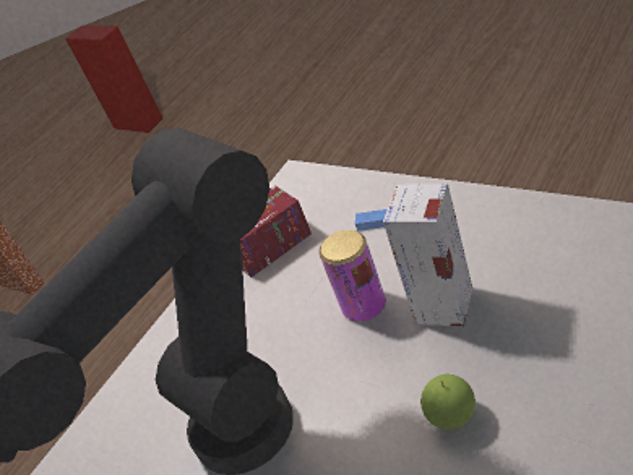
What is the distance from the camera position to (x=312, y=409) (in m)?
1.062

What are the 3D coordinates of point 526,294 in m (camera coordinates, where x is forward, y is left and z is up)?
(1.097, -0.285, -0.077)

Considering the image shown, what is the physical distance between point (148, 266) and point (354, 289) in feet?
1.129

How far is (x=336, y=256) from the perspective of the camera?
1079mm

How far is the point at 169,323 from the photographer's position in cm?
126.4

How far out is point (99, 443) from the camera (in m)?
1.127

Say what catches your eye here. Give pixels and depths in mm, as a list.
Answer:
- can (353,274): 1086 mm
- box (429,253): 1009 mm

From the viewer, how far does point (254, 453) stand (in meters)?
1.000

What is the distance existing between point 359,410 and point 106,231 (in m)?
0.399

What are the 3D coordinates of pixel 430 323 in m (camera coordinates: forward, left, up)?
(1.104, -0.155, -0.117)

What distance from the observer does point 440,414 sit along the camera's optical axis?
943 mm

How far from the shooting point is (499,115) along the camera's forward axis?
2.768 m

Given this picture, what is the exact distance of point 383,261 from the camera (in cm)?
122.6

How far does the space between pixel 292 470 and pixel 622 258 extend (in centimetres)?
52.0
